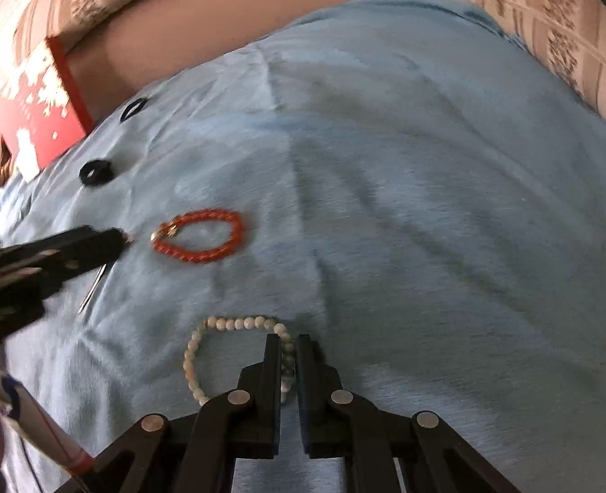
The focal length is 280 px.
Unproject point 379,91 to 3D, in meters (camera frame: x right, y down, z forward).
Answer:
(0.063, -0.124, 0.192)

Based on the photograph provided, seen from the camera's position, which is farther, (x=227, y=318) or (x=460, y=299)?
(x=227, y=318)

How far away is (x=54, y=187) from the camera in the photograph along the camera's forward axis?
0.920ft

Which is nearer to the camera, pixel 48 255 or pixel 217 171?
pixel 48 255

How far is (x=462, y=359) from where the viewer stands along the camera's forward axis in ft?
0.329

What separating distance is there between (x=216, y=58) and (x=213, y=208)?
34.5 centimetres

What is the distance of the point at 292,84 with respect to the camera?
0.219 m

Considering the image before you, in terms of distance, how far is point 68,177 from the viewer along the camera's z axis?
0.279 metres

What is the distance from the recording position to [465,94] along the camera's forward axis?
17.3cm

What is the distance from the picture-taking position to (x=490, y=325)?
0.103 m

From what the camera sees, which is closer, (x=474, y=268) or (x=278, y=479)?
(x=278, y=479)

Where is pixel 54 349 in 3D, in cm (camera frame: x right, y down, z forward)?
(-21.8, 8.5, 15.8)

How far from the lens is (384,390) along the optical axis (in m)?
0.103

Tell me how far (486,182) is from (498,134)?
5.3cm

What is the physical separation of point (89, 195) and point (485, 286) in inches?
12.97

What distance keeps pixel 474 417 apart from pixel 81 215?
0.335 m

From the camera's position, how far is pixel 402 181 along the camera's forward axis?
149 mm

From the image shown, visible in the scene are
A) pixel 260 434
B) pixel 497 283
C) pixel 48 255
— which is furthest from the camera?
pixel 497 283

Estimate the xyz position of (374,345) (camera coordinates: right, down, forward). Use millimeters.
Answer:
(32, 43, 115)

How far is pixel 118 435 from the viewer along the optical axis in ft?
0.369

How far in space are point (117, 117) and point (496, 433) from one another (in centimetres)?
53.5

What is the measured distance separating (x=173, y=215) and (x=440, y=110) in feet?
0.694

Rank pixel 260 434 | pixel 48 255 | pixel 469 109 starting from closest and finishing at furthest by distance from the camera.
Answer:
pixel 260 434 < pixel 48 255 < pixel 469 109
